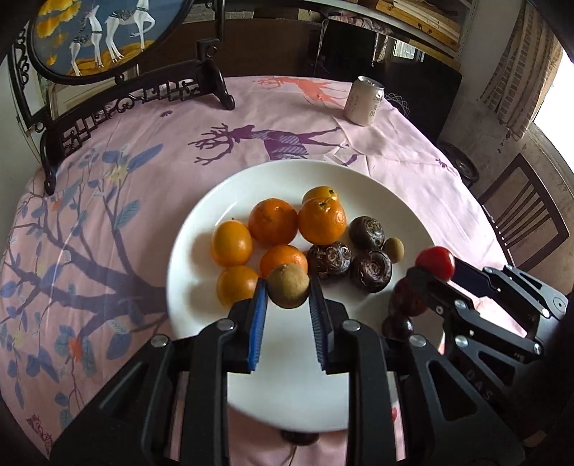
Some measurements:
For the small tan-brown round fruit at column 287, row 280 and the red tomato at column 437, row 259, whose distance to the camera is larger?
the red tomato
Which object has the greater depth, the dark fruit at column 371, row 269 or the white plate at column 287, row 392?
the dark fruit
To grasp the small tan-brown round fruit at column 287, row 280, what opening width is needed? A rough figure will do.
approx. 2 centimeters
